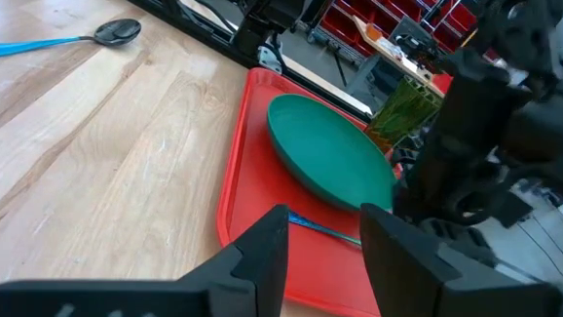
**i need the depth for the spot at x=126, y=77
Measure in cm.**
40 centimeters

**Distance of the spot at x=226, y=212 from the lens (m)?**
0.31 meters

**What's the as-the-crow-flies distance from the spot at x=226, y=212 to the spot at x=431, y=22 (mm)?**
4360 millimeters

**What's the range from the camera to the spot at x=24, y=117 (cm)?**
29 centimeters

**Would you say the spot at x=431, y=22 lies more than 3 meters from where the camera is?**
yes

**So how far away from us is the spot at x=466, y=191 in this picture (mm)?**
271 millimeters

